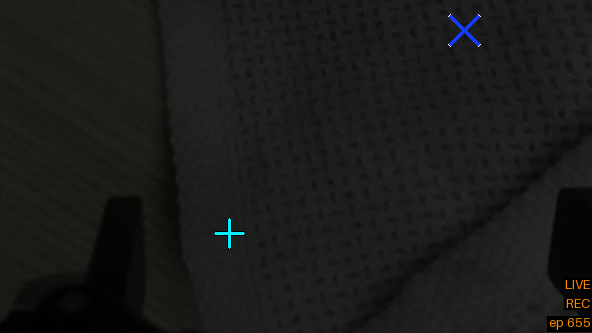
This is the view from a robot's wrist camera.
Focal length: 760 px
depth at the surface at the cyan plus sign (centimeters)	21
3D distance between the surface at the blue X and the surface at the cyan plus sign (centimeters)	9
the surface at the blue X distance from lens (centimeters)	22
